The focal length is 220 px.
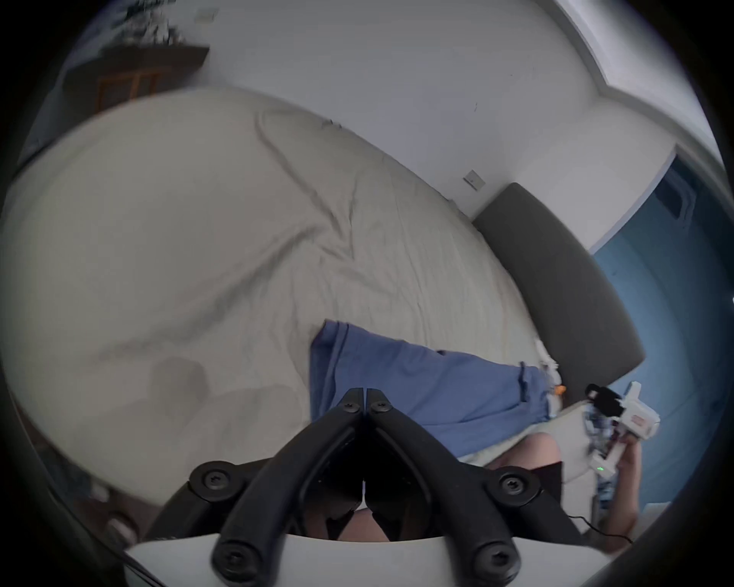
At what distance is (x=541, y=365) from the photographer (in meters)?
0.696

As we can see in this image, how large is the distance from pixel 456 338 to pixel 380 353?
0.205m

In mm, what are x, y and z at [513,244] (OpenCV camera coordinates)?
(962, -332, 1203)

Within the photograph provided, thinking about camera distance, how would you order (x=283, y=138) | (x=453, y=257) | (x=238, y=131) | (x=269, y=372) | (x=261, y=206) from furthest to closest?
(x=453, y=257), (x=283, y=138), (x=238, y=131), (x=261, y=206), (x=269, y=372)

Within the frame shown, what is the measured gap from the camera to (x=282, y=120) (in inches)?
23.27

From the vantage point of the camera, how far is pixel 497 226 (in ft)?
4.428

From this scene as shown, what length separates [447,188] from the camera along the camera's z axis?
139.5 cm

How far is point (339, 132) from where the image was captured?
88.9 centimetres

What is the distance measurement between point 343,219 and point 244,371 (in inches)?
12.37

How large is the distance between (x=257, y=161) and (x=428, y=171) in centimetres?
128.0

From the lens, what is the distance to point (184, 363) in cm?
12.9

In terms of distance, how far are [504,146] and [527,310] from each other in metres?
1.139

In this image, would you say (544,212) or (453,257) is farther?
(544,212)

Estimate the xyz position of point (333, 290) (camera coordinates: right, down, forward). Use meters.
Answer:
(-0.042, -0.006, 0.272)

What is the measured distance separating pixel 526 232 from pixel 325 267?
4.656ft

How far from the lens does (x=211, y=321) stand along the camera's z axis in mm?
163

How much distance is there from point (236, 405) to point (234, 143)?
498 millimetres

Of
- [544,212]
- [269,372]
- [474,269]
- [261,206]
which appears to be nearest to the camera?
[269,372]

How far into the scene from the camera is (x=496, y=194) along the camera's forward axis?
1.419m

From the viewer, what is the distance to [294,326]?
0.213 meters

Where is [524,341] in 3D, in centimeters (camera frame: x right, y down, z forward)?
(59.5, 17.6, 67.6)

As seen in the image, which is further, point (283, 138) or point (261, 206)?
point (283, 138)

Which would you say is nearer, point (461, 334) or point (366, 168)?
point (461, 334)
